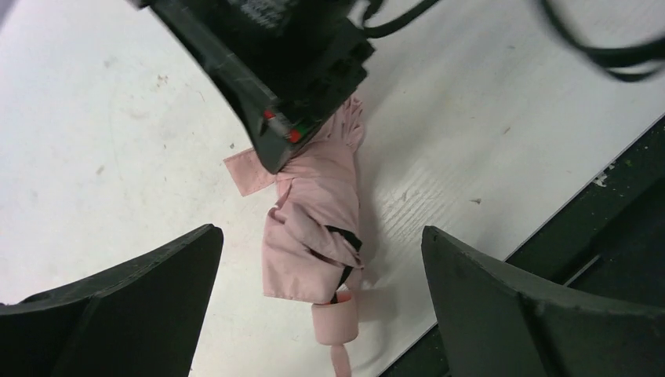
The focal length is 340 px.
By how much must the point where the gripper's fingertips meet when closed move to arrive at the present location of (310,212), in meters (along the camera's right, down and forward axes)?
(-0.007, -0.005, 0.064)

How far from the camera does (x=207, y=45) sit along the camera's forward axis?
0.143 m

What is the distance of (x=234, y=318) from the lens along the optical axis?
288 millimetres

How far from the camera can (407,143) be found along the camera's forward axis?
0.248 meters

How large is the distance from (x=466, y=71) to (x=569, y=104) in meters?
0.068

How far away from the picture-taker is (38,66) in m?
0.463

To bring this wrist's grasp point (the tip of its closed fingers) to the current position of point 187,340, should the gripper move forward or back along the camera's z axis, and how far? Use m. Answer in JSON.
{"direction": "back", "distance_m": 0.033}

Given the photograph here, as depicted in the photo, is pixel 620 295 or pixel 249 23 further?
pixel 620 295

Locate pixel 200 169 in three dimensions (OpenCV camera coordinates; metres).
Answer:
(-0.125, -0.023, 0.324)

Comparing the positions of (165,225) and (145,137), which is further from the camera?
(145,137)

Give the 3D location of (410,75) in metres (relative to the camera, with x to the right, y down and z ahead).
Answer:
(0.060, -0.087, 0.252)

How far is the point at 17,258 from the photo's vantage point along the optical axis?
1.398 ft

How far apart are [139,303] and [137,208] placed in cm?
30.4

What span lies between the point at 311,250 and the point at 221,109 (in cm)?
18.7

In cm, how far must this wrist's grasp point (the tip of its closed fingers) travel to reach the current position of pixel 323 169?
7.9

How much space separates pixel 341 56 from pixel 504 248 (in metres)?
0.155

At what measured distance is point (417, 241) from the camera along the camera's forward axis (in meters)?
0.237

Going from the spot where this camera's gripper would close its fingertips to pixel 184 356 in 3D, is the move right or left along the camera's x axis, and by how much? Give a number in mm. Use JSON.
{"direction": "left", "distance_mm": 44}

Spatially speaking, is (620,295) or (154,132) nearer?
(620,295)

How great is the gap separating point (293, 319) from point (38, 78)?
0.489 metres

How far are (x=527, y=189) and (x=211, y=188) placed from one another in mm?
257

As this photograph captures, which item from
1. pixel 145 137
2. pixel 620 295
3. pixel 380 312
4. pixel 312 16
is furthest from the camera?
pixel 145 137

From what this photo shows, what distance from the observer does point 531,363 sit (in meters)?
0.067

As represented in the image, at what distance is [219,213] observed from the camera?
308 mm

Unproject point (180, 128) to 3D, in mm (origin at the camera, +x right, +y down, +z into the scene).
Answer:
(-151, -65, 341)

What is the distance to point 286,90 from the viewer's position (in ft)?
0.472

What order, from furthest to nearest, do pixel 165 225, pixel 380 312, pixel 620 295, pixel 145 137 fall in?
1. pixel 145 137
2. pixel 165 225
3. pixel 380 312
4. pixel 620 295
